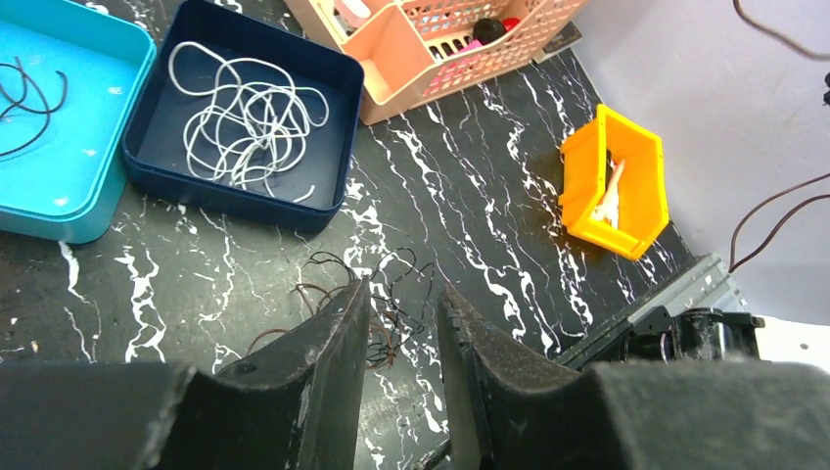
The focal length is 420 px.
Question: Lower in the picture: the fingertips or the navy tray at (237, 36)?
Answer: The fingertips

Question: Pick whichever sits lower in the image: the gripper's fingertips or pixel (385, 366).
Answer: Pixel (385, 366)

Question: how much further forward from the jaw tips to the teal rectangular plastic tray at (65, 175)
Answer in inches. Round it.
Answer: 7 in

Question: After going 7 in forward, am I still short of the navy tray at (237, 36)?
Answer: Yes

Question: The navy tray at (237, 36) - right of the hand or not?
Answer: No

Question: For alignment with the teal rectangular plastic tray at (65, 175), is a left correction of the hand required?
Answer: Yes

